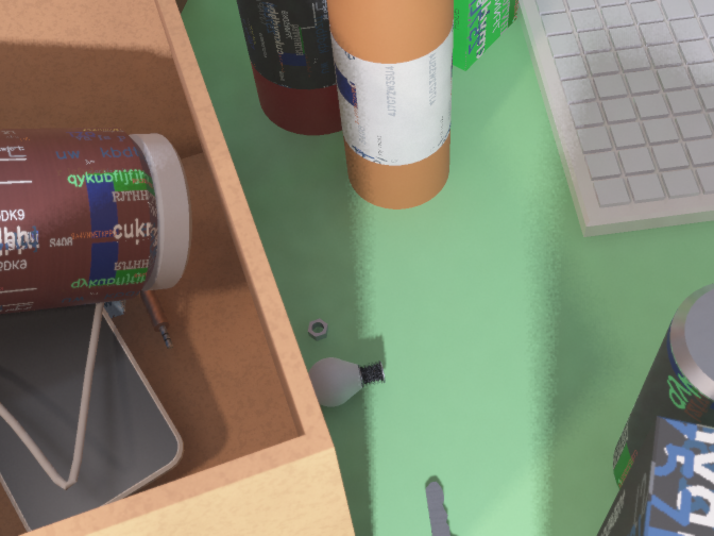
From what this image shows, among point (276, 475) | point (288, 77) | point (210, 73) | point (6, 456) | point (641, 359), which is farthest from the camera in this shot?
point (210, 73)

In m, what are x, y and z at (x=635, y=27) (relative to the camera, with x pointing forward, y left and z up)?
(0.576, -0.173, 0.149)

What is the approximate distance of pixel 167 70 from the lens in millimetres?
499

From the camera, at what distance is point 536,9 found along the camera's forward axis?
0.590 m

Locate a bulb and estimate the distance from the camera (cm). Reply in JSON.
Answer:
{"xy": [341, 380], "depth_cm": 45.0}

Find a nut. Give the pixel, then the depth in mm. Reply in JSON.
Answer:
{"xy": [315, 325], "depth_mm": 490}

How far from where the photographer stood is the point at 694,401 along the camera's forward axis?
326mm

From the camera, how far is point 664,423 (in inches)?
10.18

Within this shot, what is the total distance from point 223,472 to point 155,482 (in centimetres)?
24.4

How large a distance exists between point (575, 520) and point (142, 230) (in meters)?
0.235

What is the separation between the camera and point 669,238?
50.7 centimetres

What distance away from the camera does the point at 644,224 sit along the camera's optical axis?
0.505 meters

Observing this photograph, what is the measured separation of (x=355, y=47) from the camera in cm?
43.2

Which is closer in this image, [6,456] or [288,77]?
[6,456]

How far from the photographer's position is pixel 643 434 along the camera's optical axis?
0.378 meters

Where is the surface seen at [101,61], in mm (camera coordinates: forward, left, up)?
(479, 132, 107)

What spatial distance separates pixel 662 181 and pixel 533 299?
0.100 metres

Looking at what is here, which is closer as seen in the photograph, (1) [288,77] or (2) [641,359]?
(2) [641,359]

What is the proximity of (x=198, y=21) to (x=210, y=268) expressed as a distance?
202 millimetres
